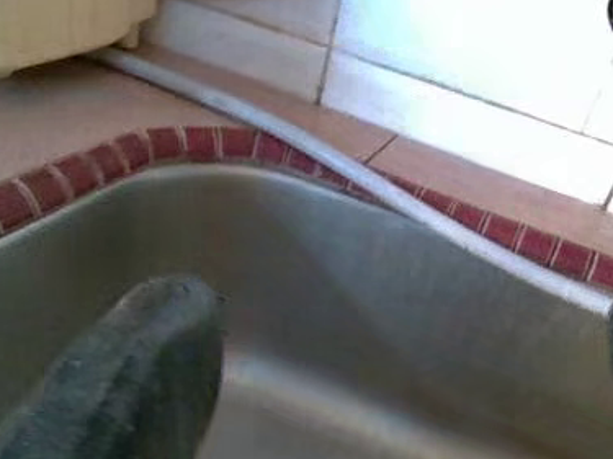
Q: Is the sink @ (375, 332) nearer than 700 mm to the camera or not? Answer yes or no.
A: Yes
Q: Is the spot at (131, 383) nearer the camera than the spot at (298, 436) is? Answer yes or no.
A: Yes
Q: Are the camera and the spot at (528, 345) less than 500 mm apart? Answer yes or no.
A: Yes
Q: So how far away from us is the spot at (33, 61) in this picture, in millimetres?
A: 331 mm
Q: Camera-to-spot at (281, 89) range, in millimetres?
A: 438 mm
